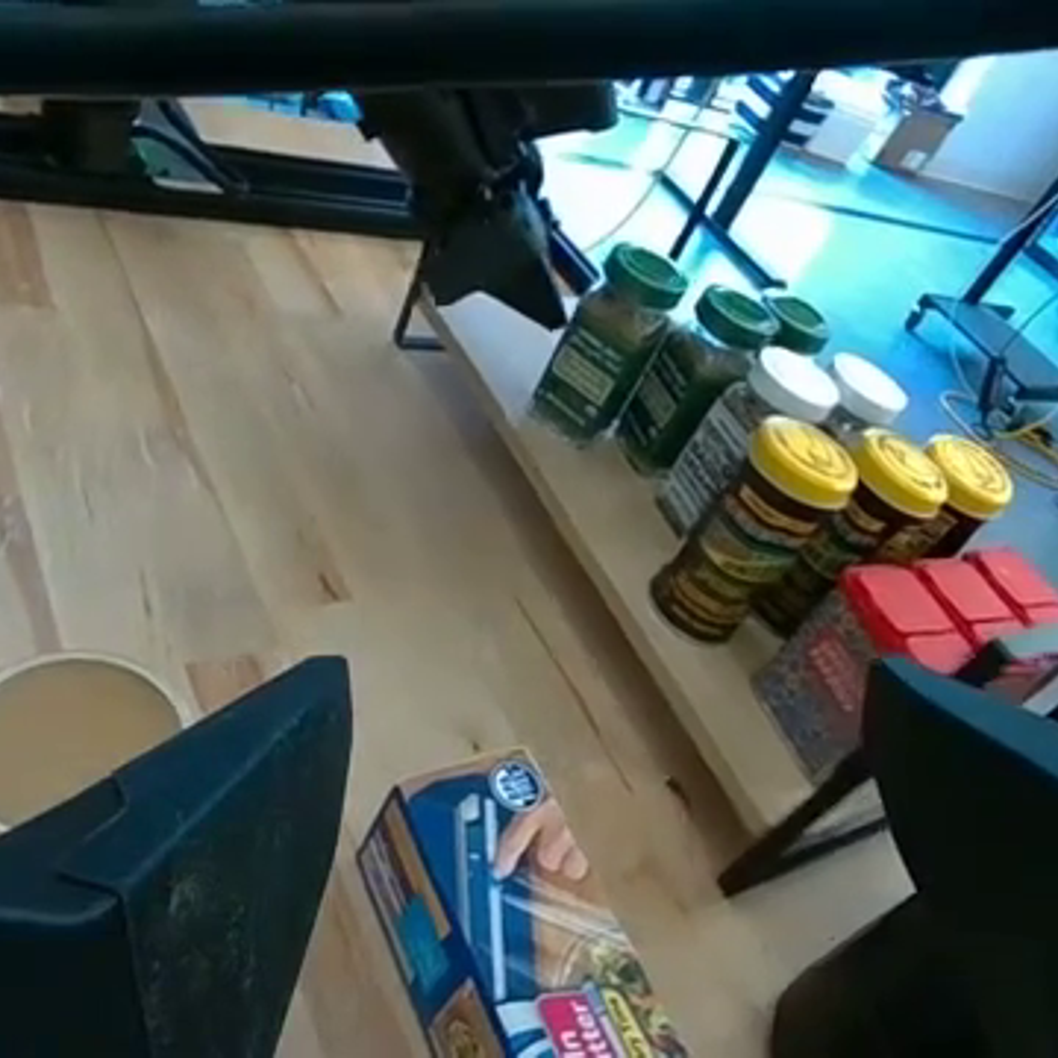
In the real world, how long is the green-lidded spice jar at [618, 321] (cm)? about 11.0 centimeters
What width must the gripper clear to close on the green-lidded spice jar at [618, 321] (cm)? about 4.8 centimeters
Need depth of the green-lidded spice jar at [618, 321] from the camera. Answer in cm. about 50.3 centimeters
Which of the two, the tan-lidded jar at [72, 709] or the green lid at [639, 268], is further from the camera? the green lid
